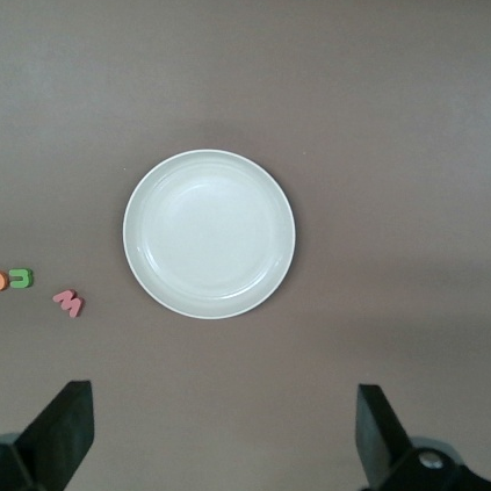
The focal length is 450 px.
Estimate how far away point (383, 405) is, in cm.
13.1
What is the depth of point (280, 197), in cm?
50.9
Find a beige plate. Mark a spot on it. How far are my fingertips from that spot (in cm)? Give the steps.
Where the fingertips would meet: pixel (228, 394), depth ≈ 16.4 cm
Beige plate: pixel (209, 235), depth ≈ 53.5 cm
Ahead = object depth - fingertip depth = 53.5 - 16.4 = 37.1 cm
Right of the fingertips ≈ -4.7 cm
Down from the fingertips ≈ -5.4 cm
Distance = sqrt(ahead^2 + right^2 + down^2) = sqrt(37.1^2 + (-4.7)^2 + (-5.4)^2) = 37.8 cm
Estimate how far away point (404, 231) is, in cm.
53.4
